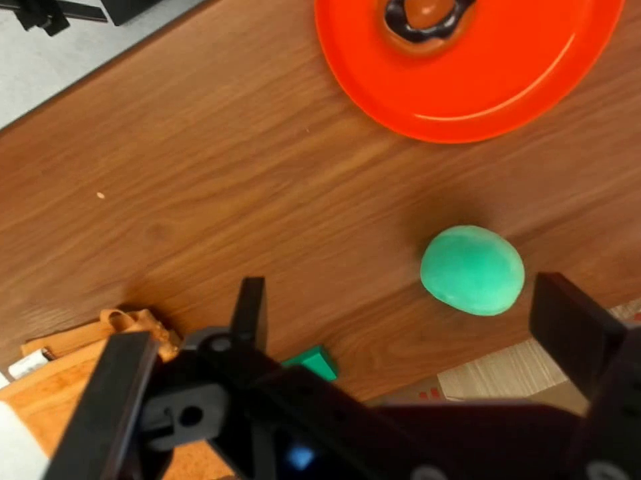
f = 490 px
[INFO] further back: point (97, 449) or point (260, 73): point (260, 73)
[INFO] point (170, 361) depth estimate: 12 cm
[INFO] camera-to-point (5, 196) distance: 38 cm
